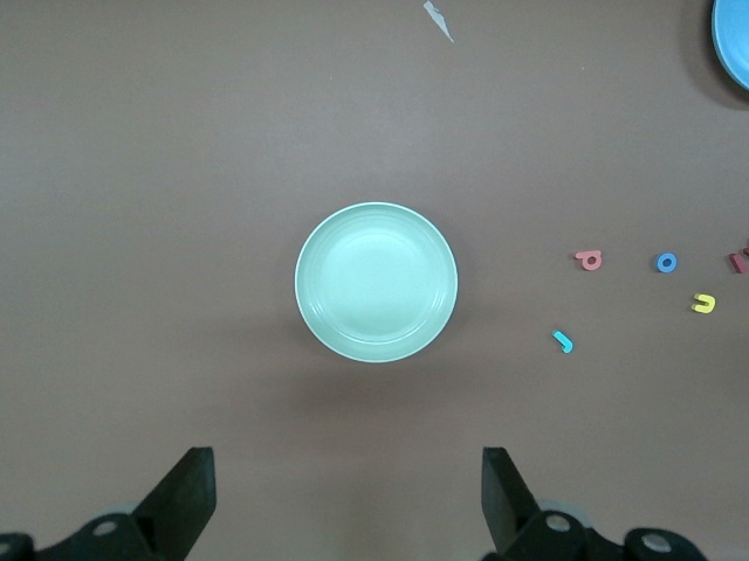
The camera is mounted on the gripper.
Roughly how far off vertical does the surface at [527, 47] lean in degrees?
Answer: 90
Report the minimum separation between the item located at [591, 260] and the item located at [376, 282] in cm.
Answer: 16
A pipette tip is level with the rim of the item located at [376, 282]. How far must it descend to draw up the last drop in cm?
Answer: 2
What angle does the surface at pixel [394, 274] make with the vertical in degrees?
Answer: 89
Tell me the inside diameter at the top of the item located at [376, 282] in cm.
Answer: 19
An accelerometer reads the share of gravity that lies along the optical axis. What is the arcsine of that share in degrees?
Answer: 82
